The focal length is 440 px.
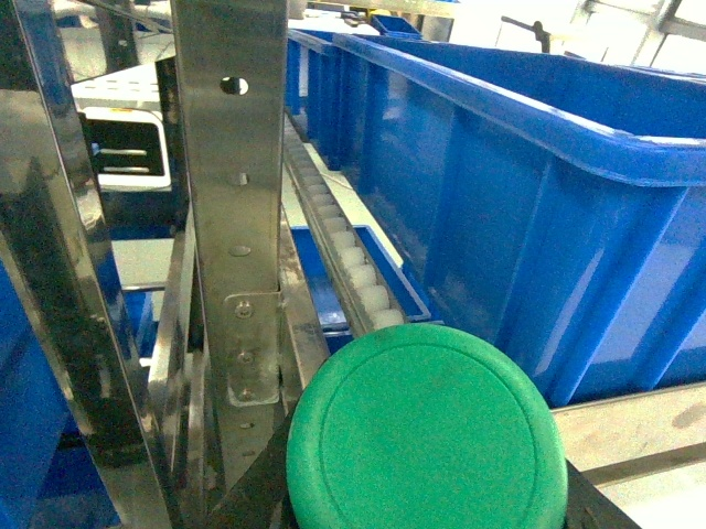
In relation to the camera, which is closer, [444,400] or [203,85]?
[444,400]

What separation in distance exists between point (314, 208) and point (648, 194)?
14.26 inches

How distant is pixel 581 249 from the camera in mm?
213

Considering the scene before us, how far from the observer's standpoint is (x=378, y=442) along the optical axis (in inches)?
2.58

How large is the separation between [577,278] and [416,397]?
0.180m

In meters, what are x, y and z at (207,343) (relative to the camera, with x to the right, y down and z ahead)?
(-0.111, 0.052, 0.316)

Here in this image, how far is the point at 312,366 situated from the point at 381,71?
0.330m

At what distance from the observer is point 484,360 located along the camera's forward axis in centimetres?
7.1

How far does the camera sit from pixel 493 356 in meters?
0.072

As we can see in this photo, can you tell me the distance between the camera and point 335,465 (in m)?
0.063

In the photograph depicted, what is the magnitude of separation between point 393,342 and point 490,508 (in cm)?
2.7

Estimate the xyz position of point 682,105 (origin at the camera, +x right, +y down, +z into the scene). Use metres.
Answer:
(0.370, -0.192, 0.514)

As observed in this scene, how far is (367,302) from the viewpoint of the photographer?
1.147 feet

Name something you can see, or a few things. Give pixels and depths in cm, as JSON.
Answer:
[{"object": "green button", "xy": [424, 436], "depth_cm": 6.6}, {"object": "steel post", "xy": [232, 187], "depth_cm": 23.7}]

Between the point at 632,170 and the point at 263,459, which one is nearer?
the point at 263,459

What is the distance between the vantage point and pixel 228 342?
1.026 ft

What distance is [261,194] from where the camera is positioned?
0.792ft

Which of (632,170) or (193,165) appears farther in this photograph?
(193,165)
